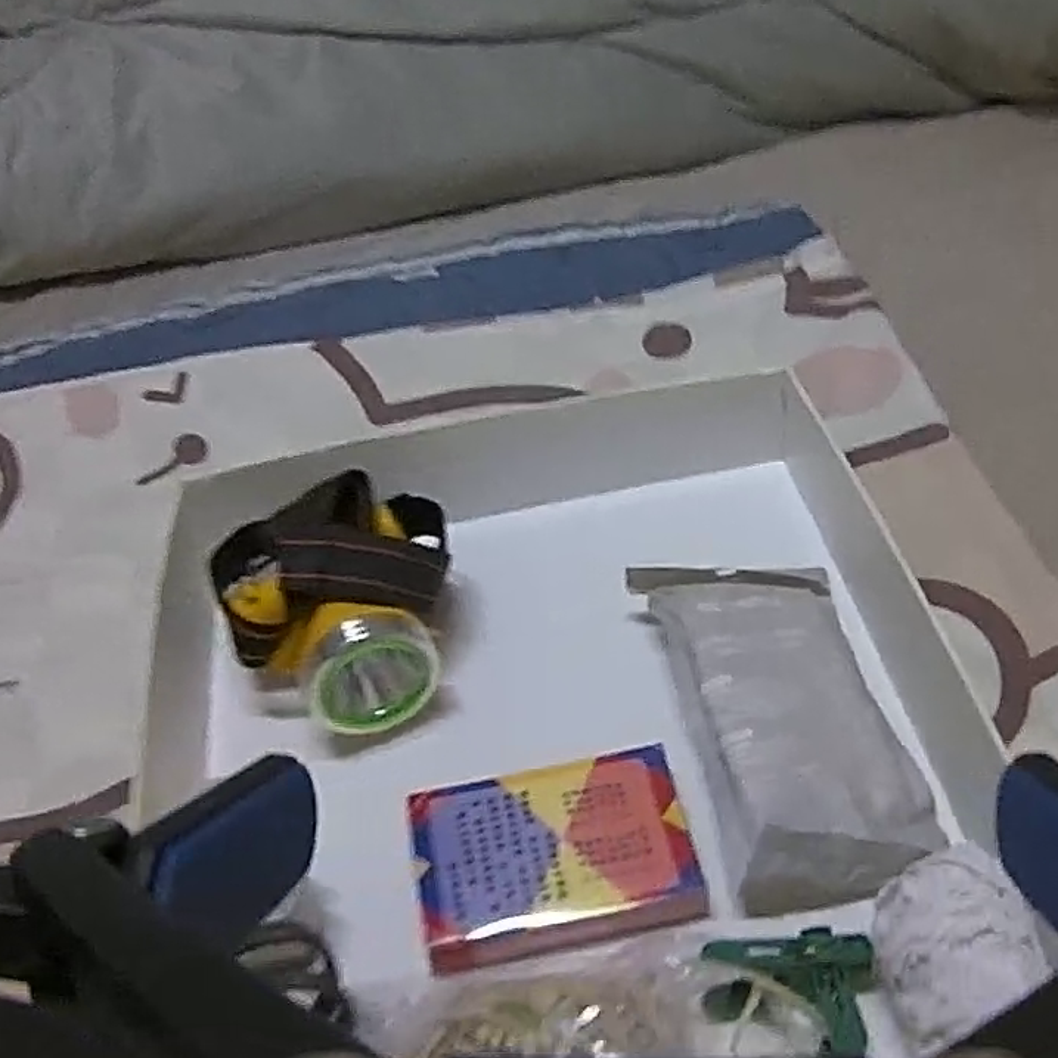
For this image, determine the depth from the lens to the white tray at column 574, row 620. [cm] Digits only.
43.8
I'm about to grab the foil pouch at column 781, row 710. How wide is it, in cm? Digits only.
6.7
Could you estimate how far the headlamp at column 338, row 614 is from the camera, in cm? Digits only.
37.5
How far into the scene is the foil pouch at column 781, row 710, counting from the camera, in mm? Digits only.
373
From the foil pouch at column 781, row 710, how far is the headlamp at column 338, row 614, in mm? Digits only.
158
